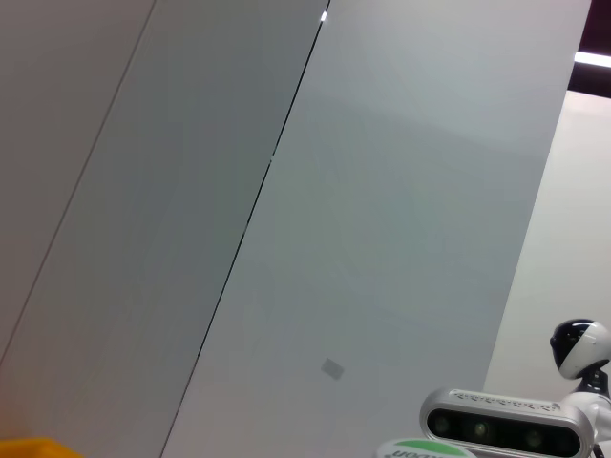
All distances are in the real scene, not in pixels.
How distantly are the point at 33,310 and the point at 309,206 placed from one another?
1.575 feet

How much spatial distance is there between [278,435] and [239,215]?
0.325 m

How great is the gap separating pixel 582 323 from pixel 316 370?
1.540 metres

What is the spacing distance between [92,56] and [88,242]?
6.78 inches

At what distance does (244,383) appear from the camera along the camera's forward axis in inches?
33.84

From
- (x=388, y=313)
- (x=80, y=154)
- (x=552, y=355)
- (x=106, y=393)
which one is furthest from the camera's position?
(x=552, y=355)

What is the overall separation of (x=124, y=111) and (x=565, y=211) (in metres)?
2.699

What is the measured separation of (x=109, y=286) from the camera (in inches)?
23.96

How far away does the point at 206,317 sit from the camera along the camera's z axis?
868 mm

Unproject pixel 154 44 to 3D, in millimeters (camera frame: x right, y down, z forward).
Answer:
(-141, -182, 570)

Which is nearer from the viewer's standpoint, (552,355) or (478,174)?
(478,174)

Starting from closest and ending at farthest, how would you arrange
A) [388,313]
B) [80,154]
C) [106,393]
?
[80,154]
[106,393]
[388,313]

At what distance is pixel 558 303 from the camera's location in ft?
8.927

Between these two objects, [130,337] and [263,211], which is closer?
[130,337]

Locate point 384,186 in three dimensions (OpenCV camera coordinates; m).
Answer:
(0.132, -0.069, 0.896)

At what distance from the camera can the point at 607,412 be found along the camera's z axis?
1.725 metres

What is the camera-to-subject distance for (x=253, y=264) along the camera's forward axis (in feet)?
2.953

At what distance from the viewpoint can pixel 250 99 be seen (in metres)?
0.805

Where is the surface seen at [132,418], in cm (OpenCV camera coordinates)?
(-21.0, 23.6, 73.8)

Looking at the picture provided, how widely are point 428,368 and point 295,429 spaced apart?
0.207 metres

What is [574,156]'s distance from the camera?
2.895 metres

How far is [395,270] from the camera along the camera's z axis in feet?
2.827
